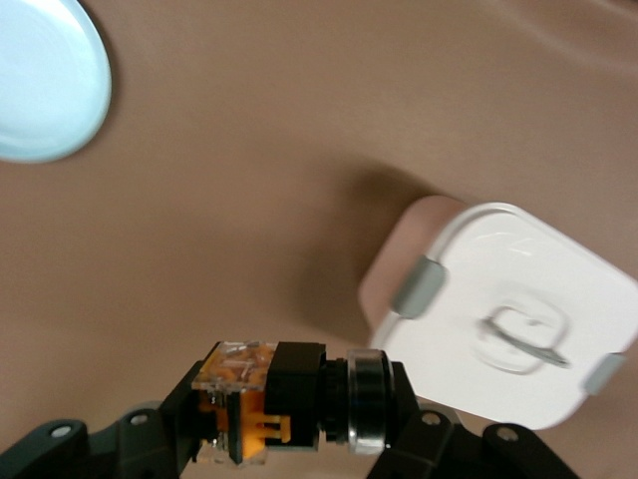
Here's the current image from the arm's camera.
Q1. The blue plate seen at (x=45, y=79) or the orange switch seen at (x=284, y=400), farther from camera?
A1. blue plate

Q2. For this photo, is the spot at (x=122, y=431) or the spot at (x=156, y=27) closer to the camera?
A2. spot at (x=122, y=431)

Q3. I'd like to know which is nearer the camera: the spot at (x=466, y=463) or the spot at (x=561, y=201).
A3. spot at (x=466, y=463)

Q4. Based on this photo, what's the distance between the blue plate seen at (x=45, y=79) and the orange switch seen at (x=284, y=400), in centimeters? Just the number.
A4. 43.6

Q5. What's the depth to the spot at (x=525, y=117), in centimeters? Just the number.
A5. 51.3

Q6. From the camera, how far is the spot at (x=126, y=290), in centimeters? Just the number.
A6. 48.9

